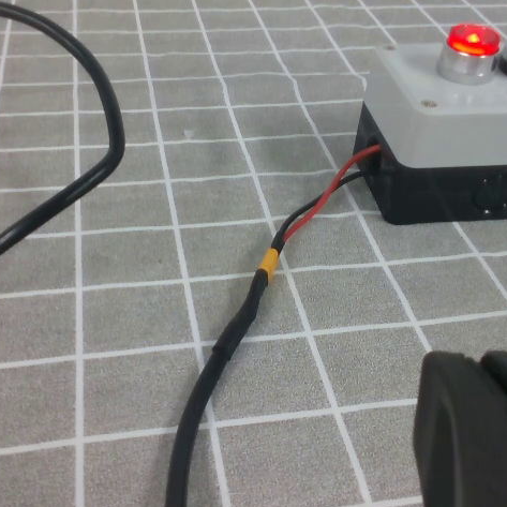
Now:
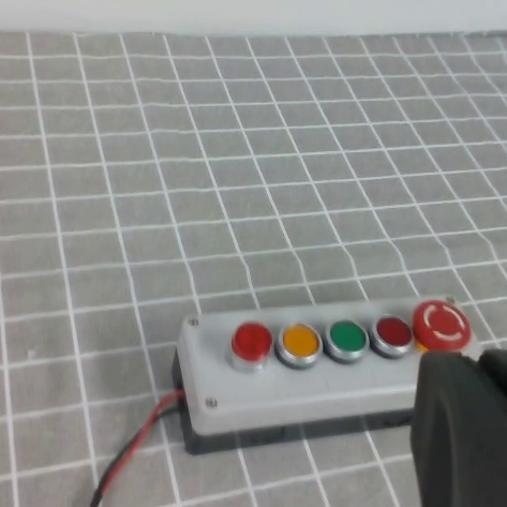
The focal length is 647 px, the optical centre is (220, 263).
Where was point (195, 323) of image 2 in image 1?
[393, 48]
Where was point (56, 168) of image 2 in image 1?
[204, 11]
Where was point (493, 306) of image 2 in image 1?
out of view
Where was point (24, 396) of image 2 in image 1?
[182, 165]
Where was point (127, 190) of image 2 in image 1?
[281, 26]
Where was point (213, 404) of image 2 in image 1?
[432, 105]
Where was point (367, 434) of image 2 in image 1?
out of view
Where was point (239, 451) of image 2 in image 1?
[454, 223]
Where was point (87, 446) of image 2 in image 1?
[260, 207]
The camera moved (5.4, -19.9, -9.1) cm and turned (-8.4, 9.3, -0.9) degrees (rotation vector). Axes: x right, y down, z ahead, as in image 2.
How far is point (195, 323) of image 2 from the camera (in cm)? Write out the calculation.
In image 1: (393, 48)
Lens distortion: small
With the camera's turn undone = (393, 48) rotated by (8.4, -9.3, 0.9) degrees = (295, -53)
Disparity in y = -53 - 323 = -376 px
Pixels from centre = -53 - 263 = -316 px
Depth = (focal length * move down - pixels from centre * move ahead) / disparity = (647 * (-19.9) - (-316) * (-9.1)) / (-376) = (-12875.3 - 2875.6) / (-376) = -15750.9 / (-376) = 41.9 cm
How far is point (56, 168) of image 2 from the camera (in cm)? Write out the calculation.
In image 1: (204, 11)
Lens distortion: small
With the camera's turn undone = (204, 11) rotated by (8.4, -9.3, 0.9) degrees = (97, -113)
Disparity in y = -113 - 168 = -281 px
Pixels from centre = -113 - 263 = -376 px
Depth = (focal length * move down - pixels from centre * move ahead) / disparity = (647 * (-19.9) - (-376) * (-9.1)) / (-281) = (-12875.3 - 3421.6) / (-281) = -16296.9 / (-281) = 58.0 cm
